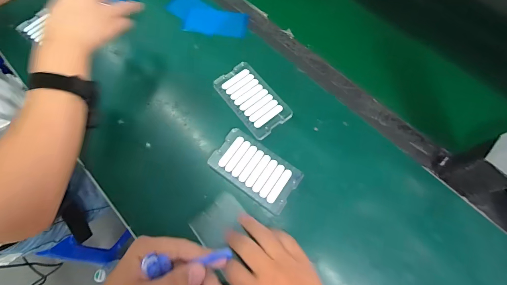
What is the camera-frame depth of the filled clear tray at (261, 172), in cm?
40.7
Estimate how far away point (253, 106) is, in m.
0.452
